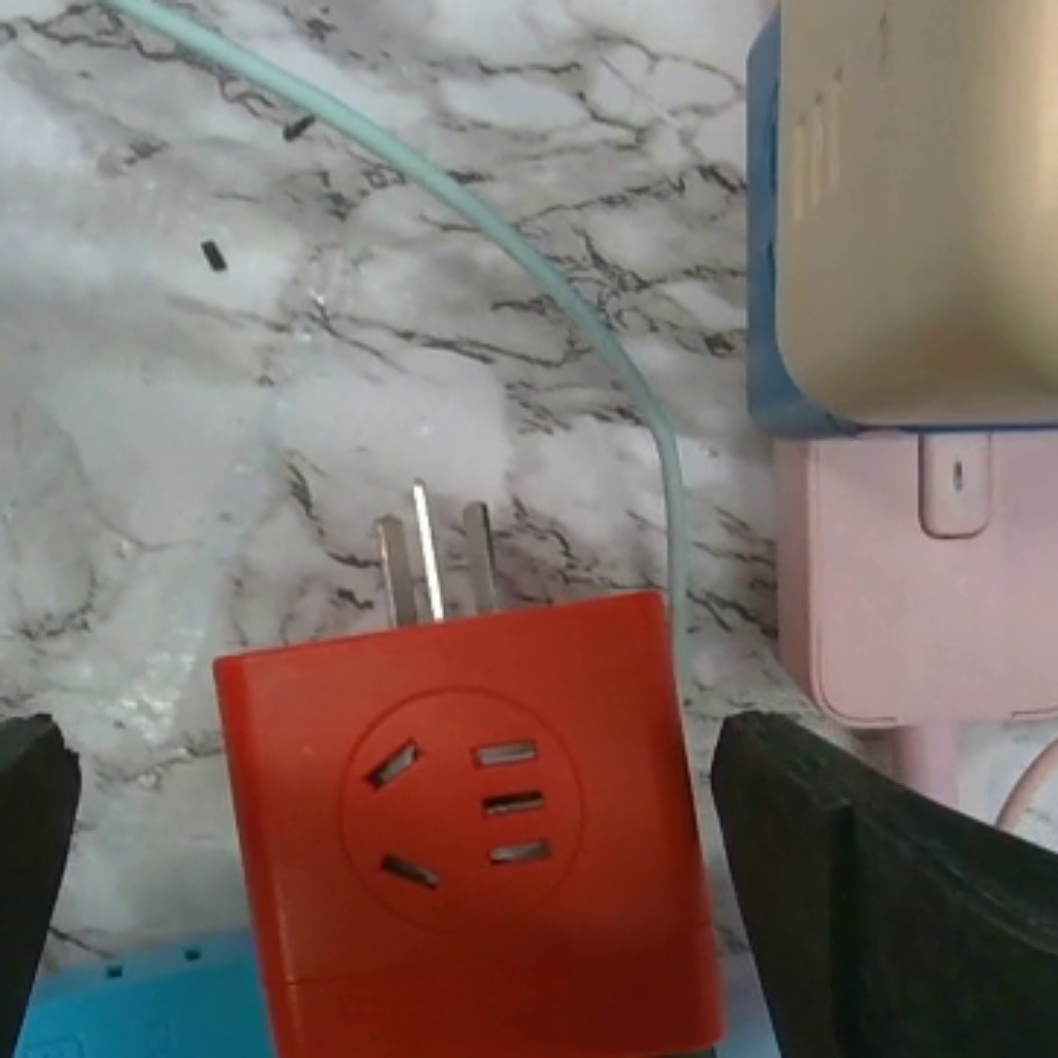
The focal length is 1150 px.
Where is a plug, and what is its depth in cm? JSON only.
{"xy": [467, 820], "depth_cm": 14.5}
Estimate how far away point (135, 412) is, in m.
0.202
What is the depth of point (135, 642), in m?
0.207
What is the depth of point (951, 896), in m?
0.085
